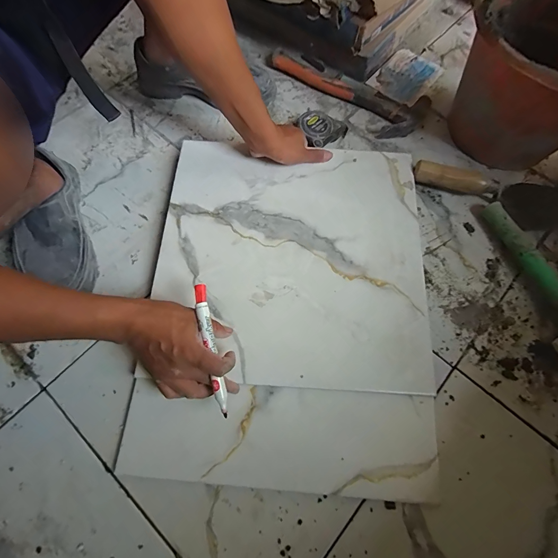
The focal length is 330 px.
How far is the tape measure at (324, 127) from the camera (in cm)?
59.8
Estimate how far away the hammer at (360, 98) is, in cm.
64.0
